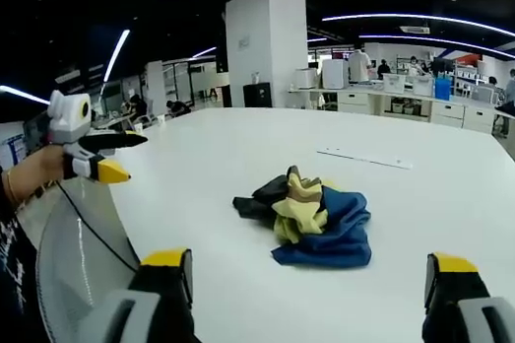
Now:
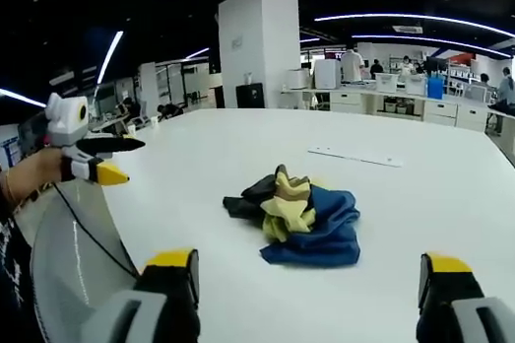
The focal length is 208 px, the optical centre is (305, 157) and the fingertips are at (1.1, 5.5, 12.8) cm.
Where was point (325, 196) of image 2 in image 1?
[337, 197]
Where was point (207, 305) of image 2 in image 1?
[213, 305]
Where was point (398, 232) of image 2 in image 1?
[407, 233]
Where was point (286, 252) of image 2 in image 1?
[297, 254]
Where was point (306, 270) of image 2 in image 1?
[318, 271]
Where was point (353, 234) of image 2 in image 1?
[363, 235]
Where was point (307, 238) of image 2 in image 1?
[319, 239]
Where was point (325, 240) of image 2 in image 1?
[337, 242]
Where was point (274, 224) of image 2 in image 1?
[285, 225]
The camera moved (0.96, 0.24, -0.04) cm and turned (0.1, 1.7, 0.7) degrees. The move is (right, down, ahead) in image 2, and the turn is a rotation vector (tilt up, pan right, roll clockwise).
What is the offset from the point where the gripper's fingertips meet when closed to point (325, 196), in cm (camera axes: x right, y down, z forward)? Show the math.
In image 1: (337, 197)
Lens distortion: small
Without the rotation = (337, 197) rotated by (-0.1, -1.7, -0.7) degrees = (331, 197)
Disparity in x = 331 - 325 = 6 px, too small to triangulate
Depth ≈ 34.4 cm
Right of the camera ≈ 3.4 cm
Down from the camera ≈ 6.6 cm
Offset = (right, down, depth) - fingertips = (3.4, 6.6, 34.4) - (1.1, 5.5, 12.8) = (2.3, 1.1, 21.6) cm
Is that point where the fingertips would close? no
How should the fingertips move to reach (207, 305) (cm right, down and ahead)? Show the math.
In image 1: (213, 305)
Lens distortion: too large to triangulate
Depth ≈ 19.7 cm
Right of the camera ≈ -12.7 cm
Down from the camera ≈ 19.2 cm
Offset = (right, down, depth) - fingertips = (-12.7, 19.2, 19.7) - (1.1, 5.5, 12.8) = (-13.8, 13.7, 6.9) cm
Is that point where the fingertips would close? no
